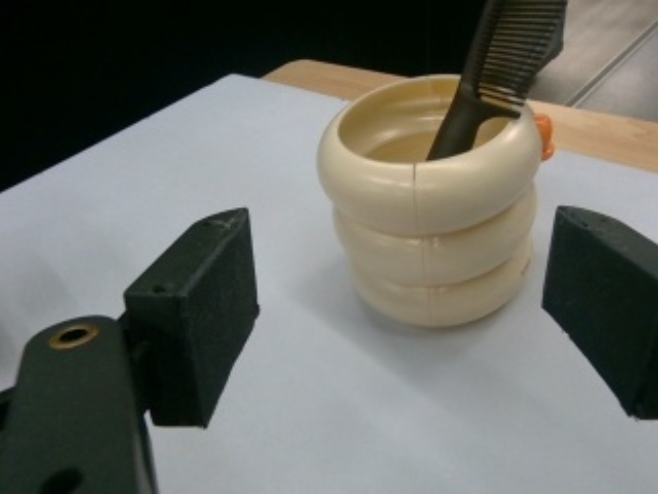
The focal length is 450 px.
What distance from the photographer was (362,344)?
0.778ft

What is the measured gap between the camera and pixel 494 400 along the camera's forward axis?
0.646 ft

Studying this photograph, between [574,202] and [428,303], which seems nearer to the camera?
[428,303]

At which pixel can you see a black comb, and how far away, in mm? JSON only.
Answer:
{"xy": [494, 62], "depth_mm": 185}

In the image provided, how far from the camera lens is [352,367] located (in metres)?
0.228

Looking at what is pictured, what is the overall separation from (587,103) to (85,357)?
186.5 centimetres

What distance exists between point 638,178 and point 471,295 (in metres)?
0.170

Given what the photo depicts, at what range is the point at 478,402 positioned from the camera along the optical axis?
0.198 meters

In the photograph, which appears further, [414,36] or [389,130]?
[414,36]

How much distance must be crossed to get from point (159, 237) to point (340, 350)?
186mm

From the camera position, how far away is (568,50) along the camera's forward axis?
188.7 cm

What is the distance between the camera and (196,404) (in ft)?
0.256

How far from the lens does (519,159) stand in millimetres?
175

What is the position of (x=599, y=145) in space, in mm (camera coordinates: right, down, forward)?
(222, -84, 347)

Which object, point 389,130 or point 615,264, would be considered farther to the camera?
point 389,130

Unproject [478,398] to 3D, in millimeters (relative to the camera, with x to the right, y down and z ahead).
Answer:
(69, 69, 200)

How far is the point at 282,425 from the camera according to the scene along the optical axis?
8.44 inches

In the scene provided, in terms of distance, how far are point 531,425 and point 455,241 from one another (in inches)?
3.37

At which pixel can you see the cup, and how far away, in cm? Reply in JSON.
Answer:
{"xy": [428, 221], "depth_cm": 18.0}
